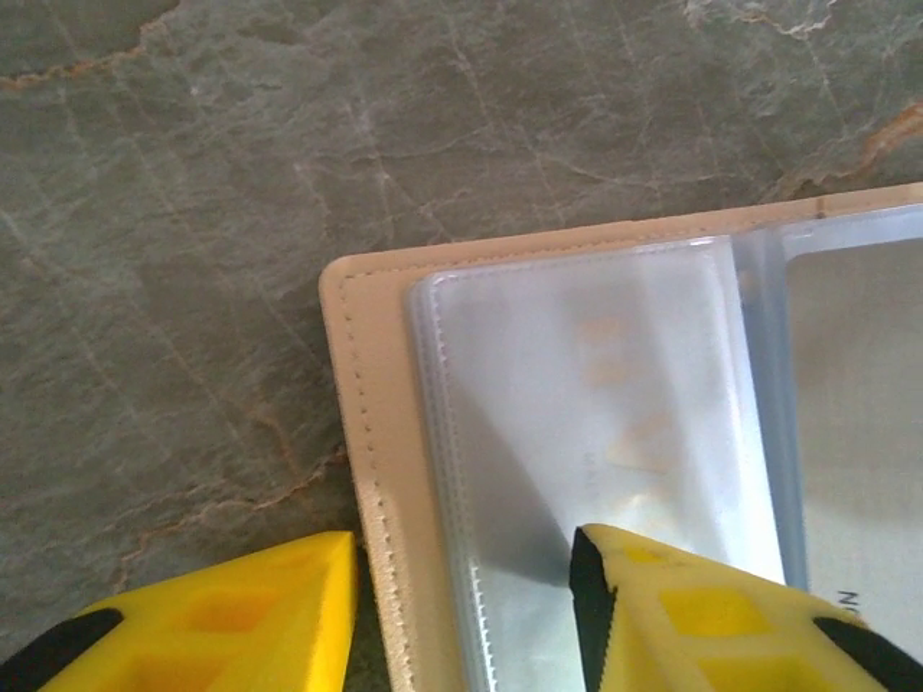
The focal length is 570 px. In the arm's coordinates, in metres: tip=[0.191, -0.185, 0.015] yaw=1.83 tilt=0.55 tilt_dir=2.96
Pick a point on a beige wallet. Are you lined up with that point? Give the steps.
Beige wallet: pixel (364, 287)
Where the gripper would land: (461, 557)
Gap right in the picture ≈ -0.015 m
Gap up in the picture ≈ 0.044 m
Picture right, in the arm's axes = (cos(yaw), sin(yaw)) = (cos(1.83), sin(1.83)) = (-0.256, 0.967)
Picture up, in the arm's axes = (-sin(yaw), cos(yaw)) = (-0.967, -0.256)
Move = gap right × picture right + gap up × picture up = -0.015 × (-0.256, 0.967) + 0.044 × (-0.967, -0.256) = (-0.039, -0.026) m
Target = tip + move = (0.191, -0.185) + (-0.039, -0.026) = (0.152, -0.211) m
Distance to move = √((-0.039)² + (-0.026)²) = 0.047 m
Lined up (within 0.02 m)? 0.047 ≥ 0.02, so no
